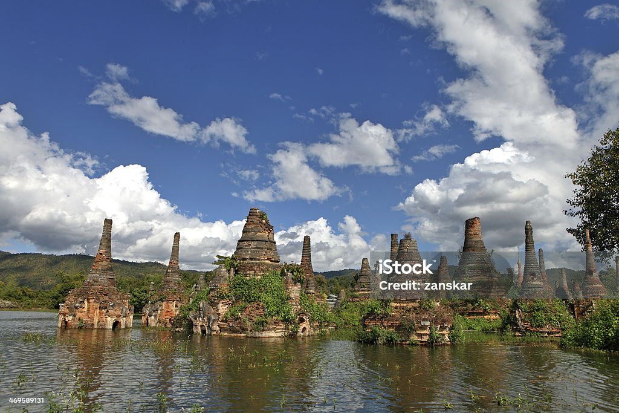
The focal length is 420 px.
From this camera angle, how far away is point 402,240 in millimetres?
38594

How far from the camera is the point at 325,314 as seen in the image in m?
33.2

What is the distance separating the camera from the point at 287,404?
1065cm

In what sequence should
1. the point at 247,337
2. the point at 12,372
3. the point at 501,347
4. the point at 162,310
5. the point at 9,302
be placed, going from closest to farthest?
the point at 12,372, the point at 501,347, the point at 247,337, the point at 162,310, the point at 9,302

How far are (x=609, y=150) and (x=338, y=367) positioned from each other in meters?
30.0

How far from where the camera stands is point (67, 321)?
32375 mm

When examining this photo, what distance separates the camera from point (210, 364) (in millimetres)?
16328

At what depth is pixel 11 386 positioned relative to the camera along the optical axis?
39.4 ft

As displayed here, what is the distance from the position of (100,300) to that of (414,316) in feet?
81.8

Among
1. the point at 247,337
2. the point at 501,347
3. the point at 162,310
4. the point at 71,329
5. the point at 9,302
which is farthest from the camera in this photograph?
the point at 9,302

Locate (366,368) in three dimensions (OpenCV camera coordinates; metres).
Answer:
(2.16, 6.13, 15.77)

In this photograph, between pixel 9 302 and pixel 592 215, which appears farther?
pixel 9 302

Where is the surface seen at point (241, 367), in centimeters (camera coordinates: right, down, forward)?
(-255, 603, 1565)

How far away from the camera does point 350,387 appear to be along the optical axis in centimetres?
1262

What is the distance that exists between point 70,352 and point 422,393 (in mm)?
16123

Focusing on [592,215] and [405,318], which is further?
[592,215]

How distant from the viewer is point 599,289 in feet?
105

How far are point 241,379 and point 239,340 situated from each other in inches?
494

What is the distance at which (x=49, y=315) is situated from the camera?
57.2 m

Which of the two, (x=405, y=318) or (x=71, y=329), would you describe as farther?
(x=71, y=329)

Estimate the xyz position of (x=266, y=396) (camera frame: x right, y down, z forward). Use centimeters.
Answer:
(-116, 516, 1133)

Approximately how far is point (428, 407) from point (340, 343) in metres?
14.6

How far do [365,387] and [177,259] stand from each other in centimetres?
3232
